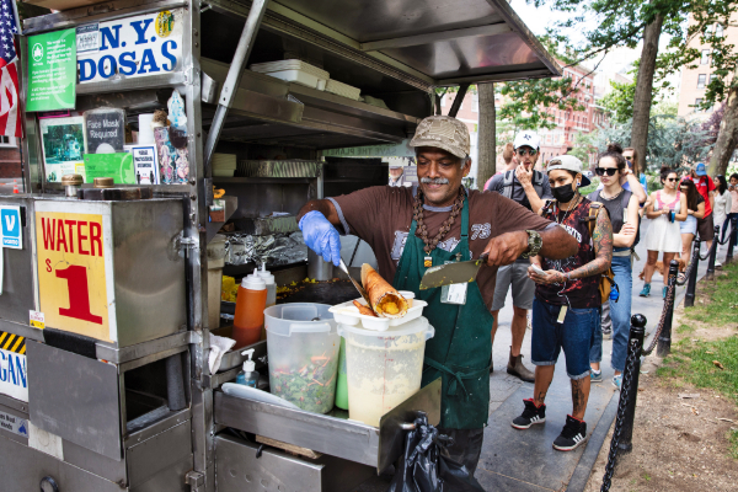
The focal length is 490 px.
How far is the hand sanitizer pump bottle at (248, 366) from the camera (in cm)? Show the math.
Edges: (253, 349), (245, 385)
Actual size ~ 15.5 cm
Size in the image = sqrt((253 - 245)**2 + (385 - 349)**2) = 37 px
Distance = focal length * actual size / size in the image = 490 * 15.5 / 37 = 205.3 cm
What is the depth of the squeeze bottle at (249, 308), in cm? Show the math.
Edges: (255, 268), (245, 345)
Actual size ~ 35.2 cm
Size in the image = sqrt((255 - 245)**2 + (345 - 268)**2) = 78 px
Distance = focal length * actual size / size in the image = 490 * 35.2 / 78 = 221.1 cm
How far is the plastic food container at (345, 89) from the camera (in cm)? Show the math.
Edges: (325, 83), (360, 95)
Actual size ~ 21.7 cm
Size in the image = sqrt((360 - 325)**2 + (95 - 83)**2) = 37 px
Distance = focal length * actual size / size in the image = 490 * 21.7 / 37 = 287.4 cm
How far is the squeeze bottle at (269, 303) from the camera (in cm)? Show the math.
Edges: (260, 268), (265, 337)
Actual size ~ 32.7 cm
Size in the image = sqrt((265 - 260)**2 + (337 - 268)**2) = 69 px
Distance = focal length * actual size / size in the image = 490 * 32.7 / 69 = 232.2 cm
